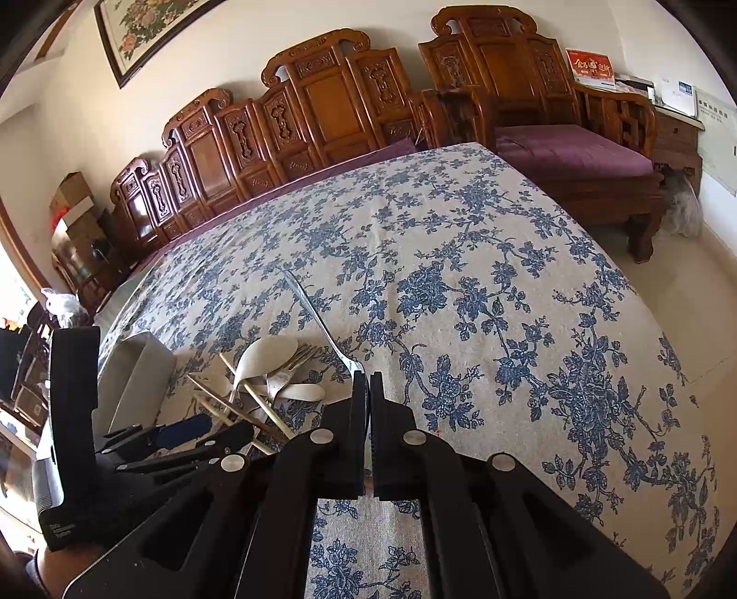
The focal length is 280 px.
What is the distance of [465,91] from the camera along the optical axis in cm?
55.6

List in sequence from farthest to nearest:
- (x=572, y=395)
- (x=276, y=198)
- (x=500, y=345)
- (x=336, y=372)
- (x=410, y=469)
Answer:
1. (x=276, y=198)
2. (x=336, y=372)
3. (x=500, y=345)
4. (x=572, y=395)
5. (x=410, y=469)

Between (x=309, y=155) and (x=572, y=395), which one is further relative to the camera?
(x=309, y=155)

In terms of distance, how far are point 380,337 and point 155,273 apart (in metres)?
0.76

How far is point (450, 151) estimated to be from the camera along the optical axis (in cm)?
51.9

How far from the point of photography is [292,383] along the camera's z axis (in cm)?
22.9

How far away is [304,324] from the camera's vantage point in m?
0.28

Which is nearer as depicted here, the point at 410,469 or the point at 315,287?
the point at 410,469

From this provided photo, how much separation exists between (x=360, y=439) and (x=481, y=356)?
0.14m

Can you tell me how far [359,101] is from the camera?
0.98m

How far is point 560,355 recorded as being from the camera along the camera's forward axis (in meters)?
0.17

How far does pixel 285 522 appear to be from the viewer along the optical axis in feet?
0.16

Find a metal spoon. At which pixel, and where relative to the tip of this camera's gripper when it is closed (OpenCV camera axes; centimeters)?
(318, 318), offset (-4.8, -2.9, 14.6)

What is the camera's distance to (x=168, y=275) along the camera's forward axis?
0.58 metres

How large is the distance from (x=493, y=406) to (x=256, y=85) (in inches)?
60.34

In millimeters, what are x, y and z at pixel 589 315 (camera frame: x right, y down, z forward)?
(179, 3, 176)

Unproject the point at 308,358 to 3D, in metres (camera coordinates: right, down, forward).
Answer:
(-0.051, 0.042, 0.244)

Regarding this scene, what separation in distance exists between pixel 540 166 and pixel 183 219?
173.5cm
